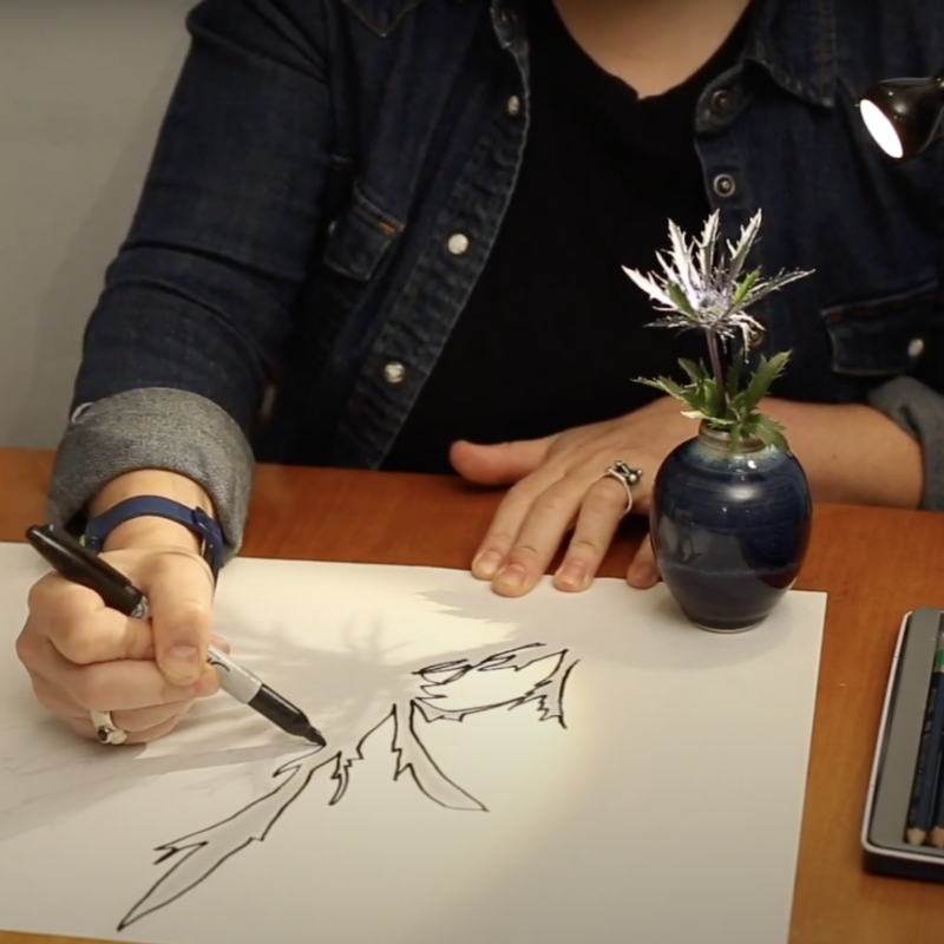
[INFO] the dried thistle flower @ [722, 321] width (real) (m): 0.099
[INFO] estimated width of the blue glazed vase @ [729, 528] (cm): 6.8
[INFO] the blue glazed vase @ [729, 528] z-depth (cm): 96.4
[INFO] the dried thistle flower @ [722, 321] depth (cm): 94.1
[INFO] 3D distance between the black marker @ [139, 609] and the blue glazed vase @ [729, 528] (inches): 10.0
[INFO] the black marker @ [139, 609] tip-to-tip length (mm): 152
